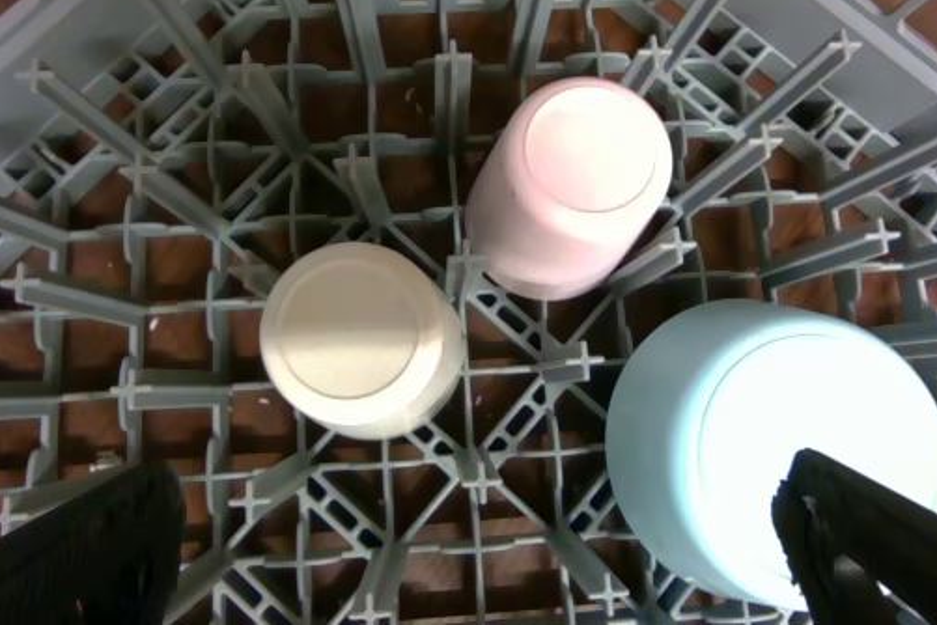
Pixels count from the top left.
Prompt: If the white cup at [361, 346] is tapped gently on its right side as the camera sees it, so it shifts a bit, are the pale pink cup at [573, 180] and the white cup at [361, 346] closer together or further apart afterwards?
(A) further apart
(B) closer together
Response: (A)

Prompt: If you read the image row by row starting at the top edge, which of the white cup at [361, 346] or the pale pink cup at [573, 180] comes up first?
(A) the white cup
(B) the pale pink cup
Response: (B)

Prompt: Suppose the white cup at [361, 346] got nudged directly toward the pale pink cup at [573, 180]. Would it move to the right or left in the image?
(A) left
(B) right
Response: (B)

